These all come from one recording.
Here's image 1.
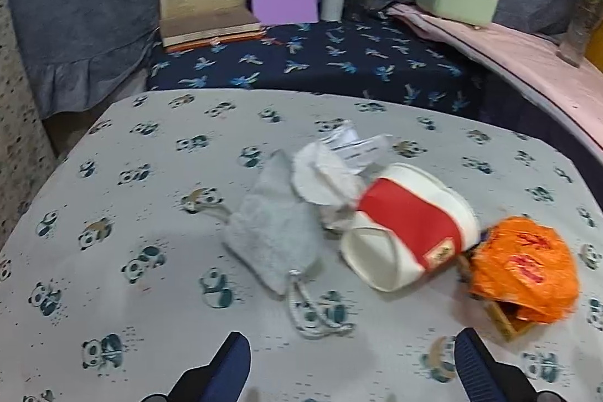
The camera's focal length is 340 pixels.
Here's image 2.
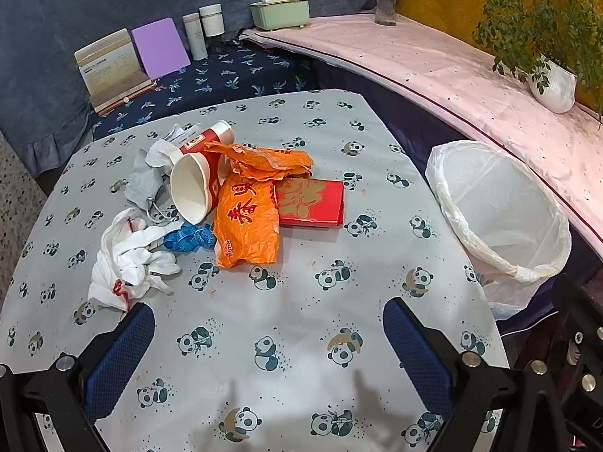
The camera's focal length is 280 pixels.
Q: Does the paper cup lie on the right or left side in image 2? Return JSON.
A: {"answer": "left"}
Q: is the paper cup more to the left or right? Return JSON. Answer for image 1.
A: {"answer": "right"}
